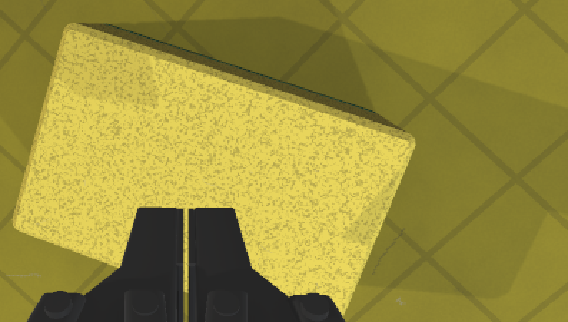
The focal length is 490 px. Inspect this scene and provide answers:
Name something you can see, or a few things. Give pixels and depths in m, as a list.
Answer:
- sponge (208, 153): 0.142 m

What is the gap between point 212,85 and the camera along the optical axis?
0.450 ft

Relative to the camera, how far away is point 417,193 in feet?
0.64

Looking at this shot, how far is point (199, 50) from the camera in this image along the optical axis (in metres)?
0.17

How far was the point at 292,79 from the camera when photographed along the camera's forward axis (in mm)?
179

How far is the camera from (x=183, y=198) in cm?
14.5
